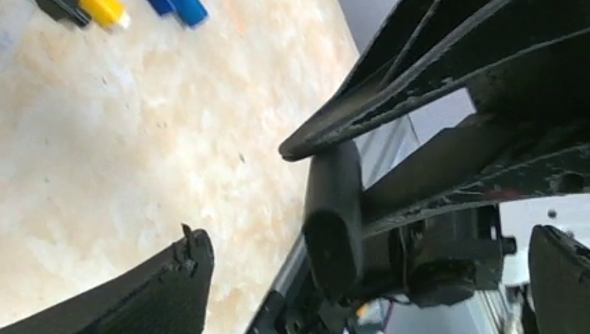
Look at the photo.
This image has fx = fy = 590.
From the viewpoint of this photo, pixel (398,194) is 18.9cm away.
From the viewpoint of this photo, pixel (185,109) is 39.1cm away.
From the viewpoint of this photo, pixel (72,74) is 31.9cm away.
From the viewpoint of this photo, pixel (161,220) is 35.2cm away.
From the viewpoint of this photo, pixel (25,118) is 29.2cm away.
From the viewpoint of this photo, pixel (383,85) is 18.7cm away.
